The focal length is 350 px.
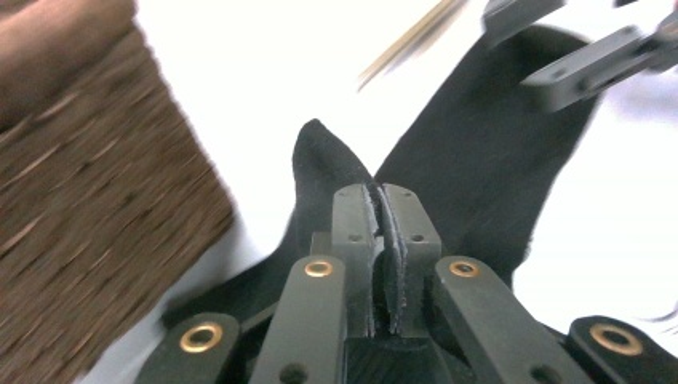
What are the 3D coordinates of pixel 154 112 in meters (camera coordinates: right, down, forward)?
(-0.045, -0.019, 0.083)

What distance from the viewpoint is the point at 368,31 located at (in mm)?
227

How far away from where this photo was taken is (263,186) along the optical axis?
0.579 ft

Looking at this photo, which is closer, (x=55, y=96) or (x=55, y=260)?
(x=55, y=96)

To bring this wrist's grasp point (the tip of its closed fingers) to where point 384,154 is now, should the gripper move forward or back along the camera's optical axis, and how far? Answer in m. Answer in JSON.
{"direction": "forward", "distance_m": 0.075}

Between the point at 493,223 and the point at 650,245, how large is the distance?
0.083 metres

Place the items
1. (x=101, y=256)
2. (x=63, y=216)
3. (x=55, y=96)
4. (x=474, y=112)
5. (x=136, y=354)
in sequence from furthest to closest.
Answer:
(x=474, y=112)
(x=136, y=354)
(x=101, y=256)
(x=63, y=216)
(x=55, y=96)

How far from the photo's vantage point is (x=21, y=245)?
77 mm

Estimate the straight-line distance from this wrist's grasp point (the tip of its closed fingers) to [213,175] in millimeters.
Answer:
58

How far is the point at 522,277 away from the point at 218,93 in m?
0.187

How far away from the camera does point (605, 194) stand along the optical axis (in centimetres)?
18.8

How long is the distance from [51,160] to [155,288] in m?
0.086

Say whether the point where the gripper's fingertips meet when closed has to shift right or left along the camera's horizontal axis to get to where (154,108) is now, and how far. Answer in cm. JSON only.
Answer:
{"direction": "left", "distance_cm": 5.4}

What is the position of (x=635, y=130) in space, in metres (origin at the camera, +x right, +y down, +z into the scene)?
(0.180, -0.037, 0.209)

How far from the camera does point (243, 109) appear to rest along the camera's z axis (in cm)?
19.5

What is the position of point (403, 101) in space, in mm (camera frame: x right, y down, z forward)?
(38, -54, 206)

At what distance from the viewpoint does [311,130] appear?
18.8 cm

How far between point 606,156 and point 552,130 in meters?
0.034

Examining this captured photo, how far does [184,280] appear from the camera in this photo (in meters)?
0.154

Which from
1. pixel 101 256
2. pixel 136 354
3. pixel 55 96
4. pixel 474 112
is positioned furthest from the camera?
pixel 474 112

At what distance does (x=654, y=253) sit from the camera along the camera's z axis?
0.176 metres

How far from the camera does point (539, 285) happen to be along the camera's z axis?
16.4cm

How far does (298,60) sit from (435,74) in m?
0.086

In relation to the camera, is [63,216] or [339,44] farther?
[339,44]

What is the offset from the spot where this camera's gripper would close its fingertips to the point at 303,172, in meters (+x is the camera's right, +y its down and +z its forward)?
(-0.028, -0.018, 0.066)

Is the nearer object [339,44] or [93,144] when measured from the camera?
[93,144]

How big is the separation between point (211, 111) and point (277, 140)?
1.62 inches
